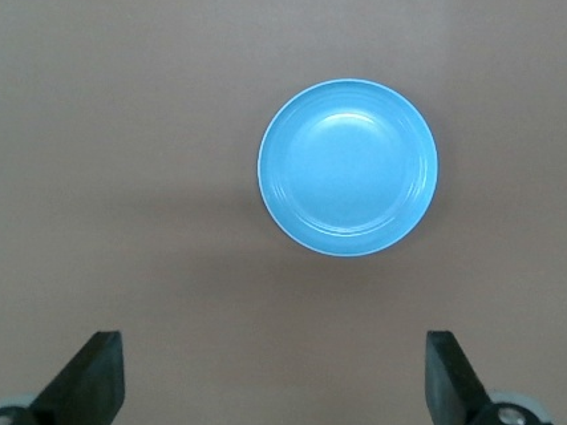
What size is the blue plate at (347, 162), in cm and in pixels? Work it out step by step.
Physical size ≈ 19.6 cm
Edges: (285, 230), (410, 104)
Size in pixels = √((410 - 285)² + (230 - 104)²) = 177 px
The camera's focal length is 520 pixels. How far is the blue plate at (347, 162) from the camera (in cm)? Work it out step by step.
Distance = focal length · physical size / size in pixels = 520 · 19.6 / 177 = 57.6 cm
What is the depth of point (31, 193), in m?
0.588
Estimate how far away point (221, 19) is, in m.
0.569
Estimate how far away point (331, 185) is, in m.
0.584
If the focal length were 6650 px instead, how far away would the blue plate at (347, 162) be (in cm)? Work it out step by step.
Distance = focal length · physical size / size in pixels = 6650 · 19.6 / 177 = 736.4 cm
